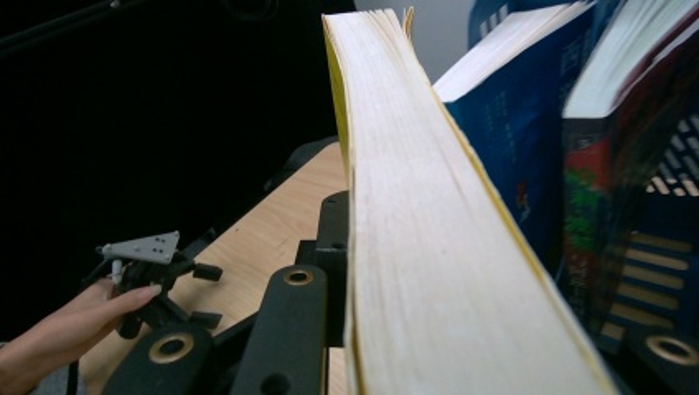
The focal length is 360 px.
What's the front-to-back distance from the blue-covered book at column 526, row 140 to the spot at pixel column 68, row 287, relative to the camera (centimetres)?

102.3 centimeters

Verify: the spot at pixel column 622, row 165 has smaller depth from the camera than the spot at pixel column 684, row 180. Yes or no?

yes

How far is the spot at pixel column 112, row 308 from me, looking through this camera (centimetres)?

41.7 centimeters

depth from camera for the spot at pixel column 126, row 254
I need it in centimetres.

42.3 centimeters

